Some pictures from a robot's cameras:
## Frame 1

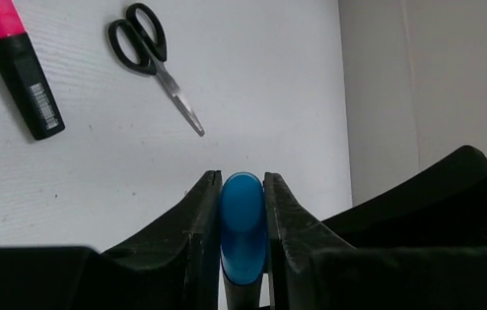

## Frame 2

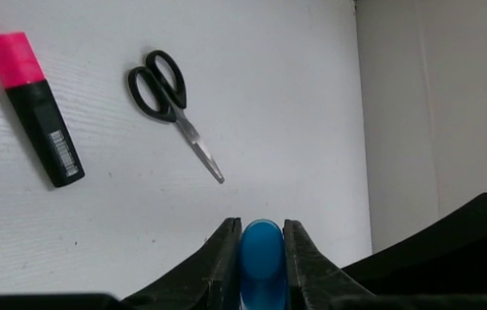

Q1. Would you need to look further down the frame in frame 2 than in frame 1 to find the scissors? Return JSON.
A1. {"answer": "yes"}

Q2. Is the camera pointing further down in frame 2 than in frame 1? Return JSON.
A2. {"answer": "no"}

